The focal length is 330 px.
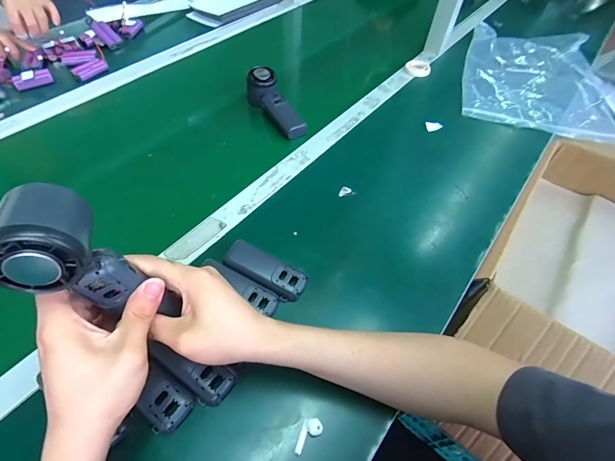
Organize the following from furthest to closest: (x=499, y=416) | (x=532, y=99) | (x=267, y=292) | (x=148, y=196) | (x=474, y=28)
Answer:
(x=474, y=28)
(x=532, y=99)
(x=148, y=196)
(x=267, y=292)
(x=499, y=416)

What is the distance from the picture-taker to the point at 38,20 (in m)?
0.643

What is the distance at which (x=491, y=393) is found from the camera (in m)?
0.296

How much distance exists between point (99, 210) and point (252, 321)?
1.120 ft

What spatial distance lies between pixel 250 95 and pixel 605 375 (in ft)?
2.229

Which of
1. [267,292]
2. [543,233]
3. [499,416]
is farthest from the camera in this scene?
[543,233]

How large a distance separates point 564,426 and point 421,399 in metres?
0.105

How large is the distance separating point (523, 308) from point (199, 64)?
0.862m

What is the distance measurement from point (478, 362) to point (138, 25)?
95.9 centimetres

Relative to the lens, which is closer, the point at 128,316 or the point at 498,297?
the point at 128,316

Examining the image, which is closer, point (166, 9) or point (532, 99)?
point (532, 99)

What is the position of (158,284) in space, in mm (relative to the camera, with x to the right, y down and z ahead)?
(-123, 45, 269)

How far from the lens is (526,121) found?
66.4 centimetres

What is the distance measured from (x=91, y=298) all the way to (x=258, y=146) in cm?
39.7

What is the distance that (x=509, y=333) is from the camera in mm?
426

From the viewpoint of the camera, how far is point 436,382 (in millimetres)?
306

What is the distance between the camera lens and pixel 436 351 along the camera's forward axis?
12.28 inches

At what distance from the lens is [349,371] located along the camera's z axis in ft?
1.009

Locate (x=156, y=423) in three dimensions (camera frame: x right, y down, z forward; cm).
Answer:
(-14.6, 18.6, 31.1)

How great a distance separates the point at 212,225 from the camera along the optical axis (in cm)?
47.3

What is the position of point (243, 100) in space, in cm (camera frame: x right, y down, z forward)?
(-13.5, -26.7, 69.6)

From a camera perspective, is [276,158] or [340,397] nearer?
[340,397]

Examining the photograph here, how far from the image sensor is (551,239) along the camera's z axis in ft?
2.042
